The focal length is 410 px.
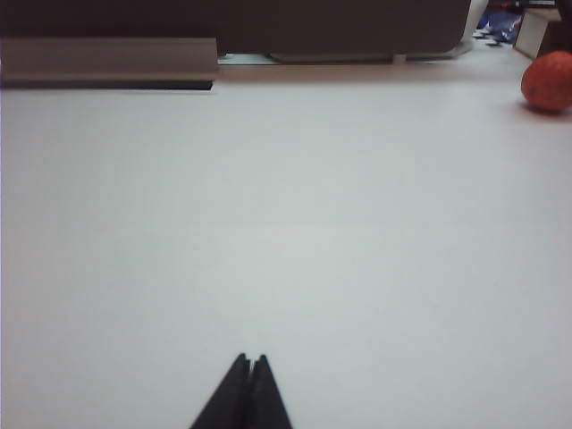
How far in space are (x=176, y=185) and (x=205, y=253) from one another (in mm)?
109

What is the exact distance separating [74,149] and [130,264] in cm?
22.6

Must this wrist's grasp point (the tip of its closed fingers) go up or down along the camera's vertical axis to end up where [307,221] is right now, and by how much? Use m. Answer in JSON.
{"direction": "up", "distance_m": 0.030}

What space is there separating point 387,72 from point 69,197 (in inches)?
20.76

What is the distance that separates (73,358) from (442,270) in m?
0.250

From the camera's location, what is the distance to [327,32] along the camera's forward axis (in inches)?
26.75

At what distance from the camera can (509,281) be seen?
0.289 metres

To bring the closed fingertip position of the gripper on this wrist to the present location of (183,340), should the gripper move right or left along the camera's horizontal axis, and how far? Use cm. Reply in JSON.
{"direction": "left", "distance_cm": 5.7}

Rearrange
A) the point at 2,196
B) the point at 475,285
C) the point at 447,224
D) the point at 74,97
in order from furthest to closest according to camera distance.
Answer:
the point at 74,97, the point at 2,196, the point at 447,224, the point at 475,285

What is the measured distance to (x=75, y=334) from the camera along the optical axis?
0.841 feet

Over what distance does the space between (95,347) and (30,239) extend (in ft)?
0.455

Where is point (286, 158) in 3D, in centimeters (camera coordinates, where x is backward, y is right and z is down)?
(-44.1, -0.5, -5.9)

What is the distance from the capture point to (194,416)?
21.3 cm

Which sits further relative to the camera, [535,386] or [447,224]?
[447,224]

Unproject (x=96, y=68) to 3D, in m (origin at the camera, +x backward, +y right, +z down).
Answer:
(-0.689, -0.328, -0.244)

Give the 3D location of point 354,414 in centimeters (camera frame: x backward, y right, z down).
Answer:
(-21.2, 3.3, 10.5)

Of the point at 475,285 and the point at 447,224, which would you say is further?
the point at 447,224

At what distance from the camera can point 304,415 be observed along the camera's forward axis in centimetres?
21.2

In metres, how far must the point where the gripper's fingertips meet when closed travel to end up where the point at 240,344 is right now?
0.160

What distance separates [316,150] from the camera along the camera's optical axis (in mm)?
456

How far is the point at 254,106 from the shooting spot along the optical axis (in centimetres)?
56.4

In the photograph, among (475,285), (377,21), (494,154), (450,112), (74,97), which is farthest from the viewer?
(377,21)

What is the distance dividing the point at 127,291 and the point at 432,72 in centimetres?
60.6

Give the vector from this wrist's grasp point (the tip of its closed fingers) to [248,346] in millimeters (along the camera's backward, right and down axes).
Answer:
(-151, -17, 44)

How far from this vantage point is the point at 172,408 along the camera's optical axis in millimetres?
216

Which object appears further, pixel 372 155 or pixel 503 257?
pixel 372 155

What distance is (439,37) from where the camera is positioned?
2.250 ft
